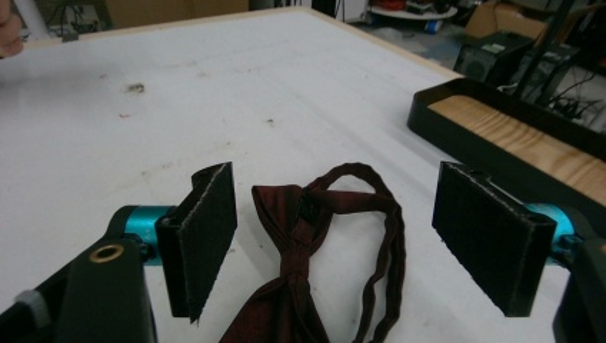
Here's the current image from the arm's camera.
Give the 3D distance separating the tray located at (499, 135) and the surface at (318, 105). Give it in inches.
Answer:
6.8 in
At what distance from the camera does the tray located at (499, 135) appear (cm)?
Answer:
28.3 cm
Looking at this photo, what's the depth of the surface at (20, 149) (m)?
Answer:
0.249 m
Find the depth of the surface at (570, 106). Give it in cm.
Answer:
162.6 cm
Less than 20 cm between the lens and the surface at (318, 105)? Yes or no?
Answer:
no
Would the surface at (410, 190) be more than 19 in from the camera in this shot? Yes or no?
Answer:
no
